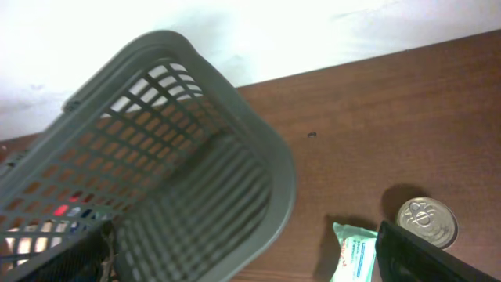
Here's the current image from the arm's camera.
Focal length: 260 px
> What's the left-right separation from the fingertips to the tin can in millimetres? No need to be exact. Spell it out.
Two hundred fifty-nine millimetres to the right.
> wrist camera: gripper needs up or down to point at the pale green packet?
Down.
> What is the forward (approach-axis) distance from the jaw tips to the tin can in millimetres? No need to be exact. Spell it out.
Two hundred twenty millimetres.
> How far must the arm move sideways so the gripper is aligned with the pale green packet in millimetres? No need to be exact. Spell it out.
One hundred sixty millimetres to the right.
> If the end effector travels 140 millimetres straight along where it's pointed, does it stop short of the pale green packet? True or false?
True.
